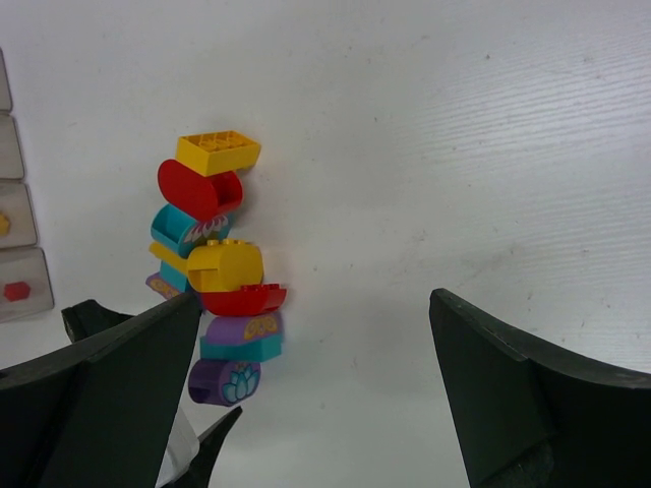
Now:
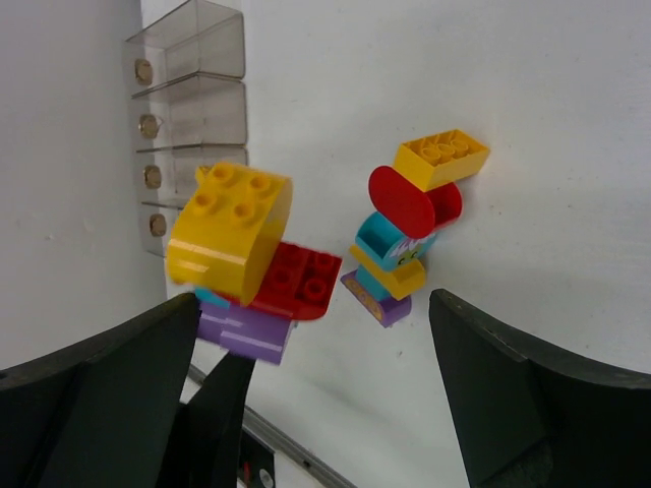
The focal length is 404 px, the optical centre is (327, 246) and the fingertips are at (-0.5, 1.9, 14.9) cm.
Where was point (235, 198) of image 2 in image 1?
out of view
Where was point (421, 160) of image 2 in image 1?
[199, 148]
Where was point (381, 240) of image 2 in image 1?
[175, 229]
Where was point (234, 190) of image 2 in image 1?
out of view
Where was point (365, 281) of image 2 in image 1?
[169, 276]
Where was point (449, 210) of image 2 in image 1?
[231, 196]
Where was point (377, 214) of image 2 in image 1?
[169, 205]
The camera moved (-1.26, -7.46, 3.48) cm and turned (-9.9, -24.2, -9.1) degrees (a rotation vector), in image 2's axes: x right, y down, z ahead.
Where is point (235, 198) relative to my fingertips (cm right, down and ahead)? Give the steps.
Same point in image 1: out of view, so can't triangulate
Depth by eye ≈ 16.6 cm
Right of the camera = (x - centre x) × depth / focal length = (235 - 327) × 16.6 / 404 = -3.8 cm
Down from the camera = (y - centre y) × depth / focal length = (198 - 246) × 16.6 / 404 = -2.0 cm
From the fingertips = (right, down, depth) - fingertips = (-3.8, -2.0, 16.6) - (-0.5, 1.9, 14.9) = (-3.3, -3.9, 1.7) cm
If I closed now, would that point be between the fingertips? no
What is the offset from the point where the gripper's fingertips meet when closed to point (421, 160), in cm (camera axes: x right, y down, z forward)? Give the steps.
Same point in image 1: (199, 148)
Lens distortion: small
With the camera's turn undone = (199, 148) rotated by (9.9, 24.2, 9.1) degrees = (395, 68)
Disparity in y = 68 - 160 = -92 px
Pixels from centre = 68 - 246 = -178 px
Depth = (focal length × move down - pixels from centre × move ahead) / disparity = (404 × (-7.46) - (-178) × 3.48) / (-92) = (-3013.84 - (-619.44)) / (-92) = -2394.4 / (-92) = 26.0 cm
Right of the camera = (x - centre x) × depth / focal length = (421 - 327) × 26.0 / 404 = 6.0 cm
Down from the camera = (y - centre y) × depth / focal length = (160 - 246) × 26.0 / 404 = -5.5 cm
From the fingertips = (right, down, depth) - fingertips = (6.0, -5.5, 26.0) - (-0.5, 1.9, 14.9) = (6.5, -7.4, 11.1) cm
If I closed now, would that point be between the fingertips? no
